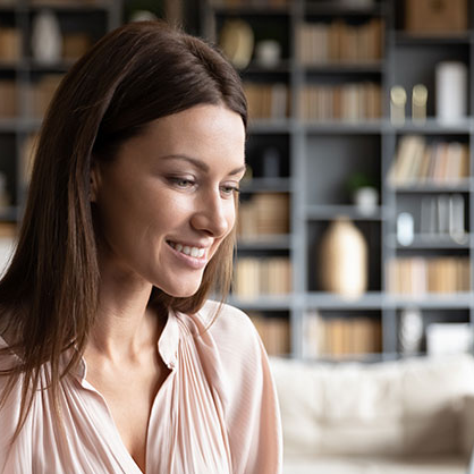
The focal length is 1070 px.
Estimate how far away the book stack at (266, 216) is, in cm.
646.5
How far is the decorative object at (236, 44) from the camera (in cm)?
635.9
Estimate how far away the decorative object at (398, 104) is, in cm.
656.6
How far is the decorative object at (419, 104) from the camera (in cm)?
658.2
